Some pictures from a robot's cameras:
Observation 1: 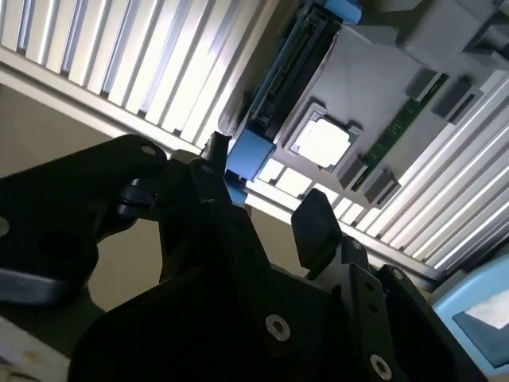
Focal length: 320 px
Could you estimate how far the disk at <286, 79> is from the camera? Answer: The distance between the lens and the disk at <286, 79> is 158 millimeters.
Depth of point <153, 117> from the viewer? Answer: The z-distance from the camera to point <153, 117> is 328 millimeters.
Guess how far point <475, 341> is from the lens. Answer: By my estimate, point <475, 341> is 427 millimeters from the camera.
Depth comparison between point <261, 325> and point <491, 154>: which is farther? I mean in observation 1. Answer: For point <261, 325> versus point <491, 154>, the deeper object is point <491, 154>.
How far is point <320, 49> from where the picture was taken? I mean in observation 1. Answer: Point <320, 49> has a depth from the camera of 150 millimeters.
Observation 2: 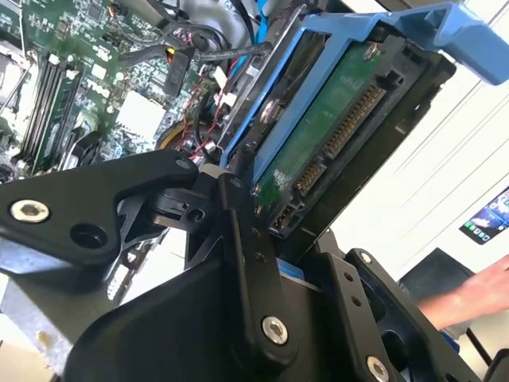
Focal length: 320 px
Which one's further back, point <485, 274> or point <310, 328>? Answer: Between point <485, 274> and point <310, 328>, the more distant from the lens is point <485, 274>.
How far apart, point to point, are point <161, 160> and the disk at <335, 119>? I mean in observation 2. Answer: Straight-line distance, point <161, 160> to the disk at <335, 119>: 59 millimeters.
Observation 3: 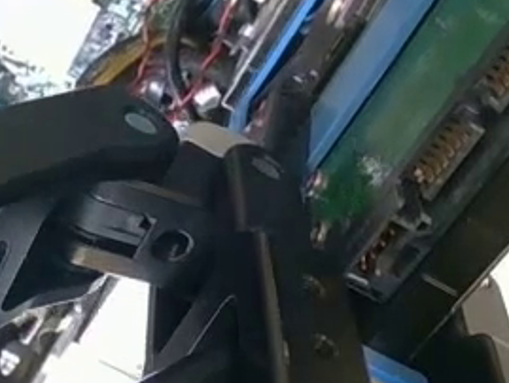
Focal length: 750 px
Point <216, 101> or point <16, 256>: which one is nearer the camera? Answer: Of point <16, 256> and point <216, 101>, the one nearer the lens is point <16, 256>.
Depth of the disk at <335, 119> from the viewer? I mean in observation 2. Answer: The disk at <335, 119> lies at roughly 103 millimeters from the camera.
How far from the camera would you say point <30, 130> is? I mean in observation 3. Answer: The distance between the lens and point <30, 130> is 97 millimeters.
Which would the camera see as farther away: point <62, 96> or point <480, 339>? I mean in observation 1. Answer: Depth comparison of point <62, 96> and point <480, 339>: the farther is point <480, 339>.
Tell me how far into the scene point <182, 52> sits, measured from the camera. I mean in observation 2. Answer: Point <182, 52> sits 158 millimeters from the camera.
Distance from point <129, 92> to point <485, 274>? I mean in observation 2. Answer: Between point <485, 274> and point <129, 92>, the distance is 758 millimeters.
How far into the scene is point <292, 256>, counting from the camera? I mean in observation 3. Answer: Along the camera's viewing axis, point <292, 256> is 96 millimeters out.
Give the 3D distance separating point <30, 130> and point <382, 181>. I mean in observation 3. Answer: Straight-line distance, point <30, 130> to point <382, 181>: 51 millimeters.
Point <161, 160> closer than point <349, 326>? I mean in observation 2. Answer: no
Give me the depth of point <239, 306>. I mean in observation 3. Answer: Point <239, 306> has a depth from the camera of 90 millimeters.
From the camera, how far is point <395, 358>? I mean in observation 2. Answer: The camera depth at point <395, 358> is 95 millimeters.
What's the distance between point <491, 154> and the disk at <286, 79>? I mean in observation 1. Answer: The straight-line distance between point <491, 154> and the disk at <286, 79> is 297 millimeters.
